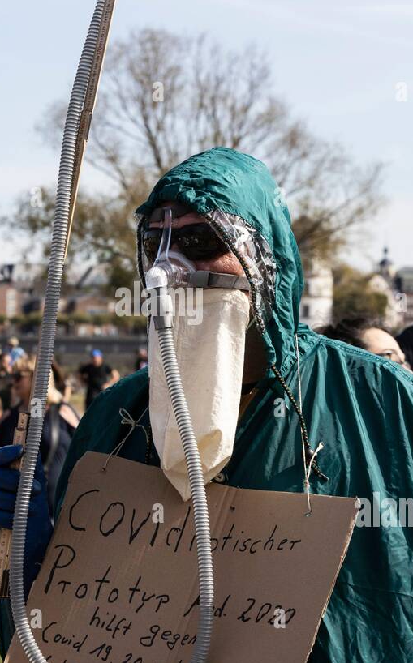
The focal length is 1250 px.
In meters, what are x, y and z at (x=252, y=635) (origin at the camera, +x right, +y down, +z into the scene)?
(0.08, 0.51, 2.08)

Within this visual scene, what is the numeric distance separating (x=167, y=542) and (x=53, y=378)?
4.35 m

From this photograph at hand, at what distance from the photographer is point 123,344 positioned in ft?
226

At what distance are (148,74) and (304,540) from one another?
34.5m

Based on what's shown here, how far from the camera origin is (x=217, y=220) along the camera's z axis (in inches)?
84.7

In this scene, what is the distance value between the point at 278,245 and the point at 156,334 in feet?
1.08

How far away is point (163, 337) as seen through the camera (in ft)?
6.81

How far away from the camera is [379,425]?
7.27 feet

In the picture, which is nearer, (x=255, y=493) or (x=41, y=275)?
(x=255, y=493)

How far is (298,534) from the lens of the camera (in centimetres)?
212

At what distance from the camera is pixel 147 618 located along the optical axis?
7.13 ft

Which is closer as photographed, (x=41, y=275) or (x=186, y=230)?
(x=186, y=230)

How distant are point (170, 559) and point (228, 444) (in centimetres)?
24

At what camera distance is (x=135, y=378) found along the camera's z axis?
257 cm

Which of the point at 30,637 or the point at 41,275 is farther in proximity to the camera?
the point at 41,275

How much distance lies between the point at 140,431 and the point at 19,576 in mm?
394

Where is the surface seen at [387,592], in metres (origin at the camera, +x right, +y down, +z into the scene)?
(0.30, 0.43, 2.08)

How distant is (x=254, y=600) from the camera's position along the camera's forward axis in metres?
2.11

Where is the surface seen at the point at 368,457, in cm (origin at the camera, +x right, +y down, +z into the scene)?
(28, 22, 217)

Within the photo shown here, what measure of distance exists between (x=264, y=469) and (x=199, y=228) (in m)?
0.44

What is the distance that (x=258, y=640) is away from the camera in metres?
2.07
